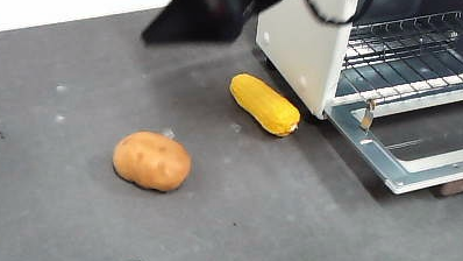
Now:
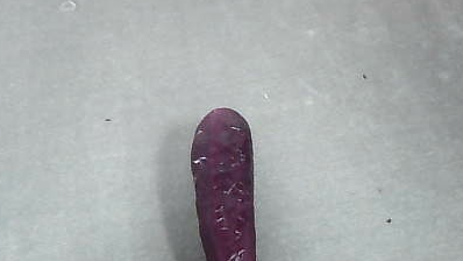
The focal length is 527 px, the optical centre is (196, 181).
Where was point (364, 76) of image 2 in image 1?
[234, 223]
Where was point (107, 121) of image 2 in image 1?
out of view
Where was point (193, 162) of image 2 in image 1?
out of view
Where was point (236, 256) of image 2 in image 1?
out of view
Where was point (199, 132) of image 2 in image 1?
out of view
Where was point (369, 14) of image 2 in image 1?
[230, 176]
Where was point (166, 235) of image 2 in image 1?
out of view
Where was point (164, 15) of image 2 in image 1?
[71, 191]
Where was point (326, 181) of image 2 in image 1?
out of view
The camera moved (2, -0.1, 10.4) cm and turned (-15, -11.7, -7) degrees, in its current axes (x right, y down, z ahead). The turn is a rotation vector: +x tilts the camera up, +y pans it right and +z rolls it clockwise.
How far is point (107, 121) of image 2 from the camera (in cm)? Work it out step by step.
In image 1: out of view, so can't triangulate
Depth ≈ 43.1 cm
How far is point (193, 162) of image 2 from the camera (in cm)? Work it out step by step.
In image 1: out of view, so can't triangulate
Depth ≈ 36.5 cm
